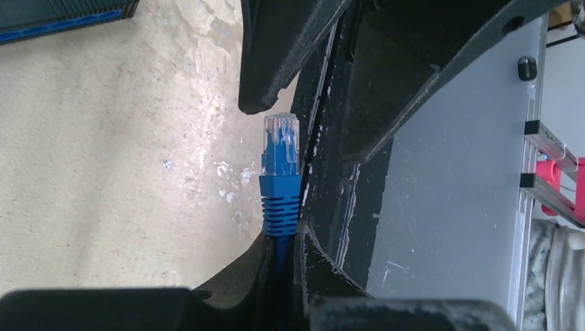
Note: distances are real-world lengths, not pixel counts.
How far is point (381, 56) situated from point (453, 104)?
0.427 m

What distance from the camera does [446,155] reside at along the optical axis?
1.601 ft

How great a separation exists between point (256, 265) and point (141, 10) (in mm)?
241

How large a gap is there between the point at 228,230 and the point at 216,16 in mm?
184

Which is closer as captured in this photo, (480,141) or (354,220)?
(354,220)

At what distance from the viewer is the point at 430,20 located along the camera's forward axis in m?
0.123

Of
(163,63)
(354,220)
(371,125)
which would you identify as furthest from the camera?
(354,220)

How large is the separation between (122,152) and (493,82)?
61.2 cm

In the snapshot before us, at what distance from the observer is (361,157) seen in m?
0.141

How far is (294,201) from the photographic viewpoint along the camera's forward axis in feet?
0.391

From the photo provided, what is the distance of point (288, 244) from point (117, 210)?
0.176m

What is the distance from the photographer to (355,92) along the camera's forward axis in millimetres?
145

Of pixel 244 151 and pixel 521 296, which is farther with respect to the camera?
pixel 521 296

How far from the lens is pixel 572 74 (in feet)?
7.284

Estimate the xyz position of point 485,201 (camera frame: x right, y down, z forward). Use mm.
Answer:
(330, 62, 556)

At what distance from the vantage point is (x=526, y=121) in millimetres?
677

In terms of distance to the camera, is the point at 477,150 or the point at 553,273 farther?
the point at 553,273

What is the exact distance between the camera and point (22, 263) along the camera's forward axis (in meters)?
0.210

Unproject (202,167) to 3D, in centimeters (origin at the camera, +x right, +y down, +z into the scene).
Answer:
(-7.3, 0.2, 28.0)

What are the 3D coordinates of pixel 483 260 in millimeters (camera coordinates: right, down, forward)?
(321, 159, 546)

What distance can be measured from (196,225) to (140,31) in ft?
0.503

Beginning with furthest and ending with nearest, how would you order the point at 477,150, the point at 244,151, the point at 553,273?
1. the point at 553,273
2. the point at 477,150
3. the point at 244,151

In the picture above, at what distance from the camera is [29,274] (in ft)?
0.696
